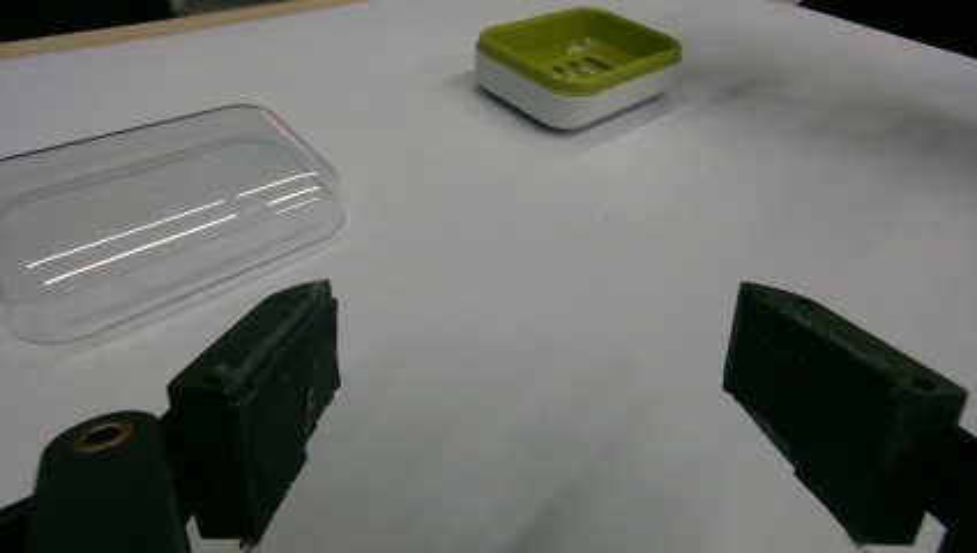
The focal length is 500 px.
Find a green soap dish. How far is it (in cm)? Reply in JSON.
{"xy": [574, 63], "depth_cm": 37.7}
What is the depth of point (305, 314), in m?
0.082
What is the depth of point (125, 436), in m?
0.061
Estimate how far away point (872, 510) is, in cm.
6.8
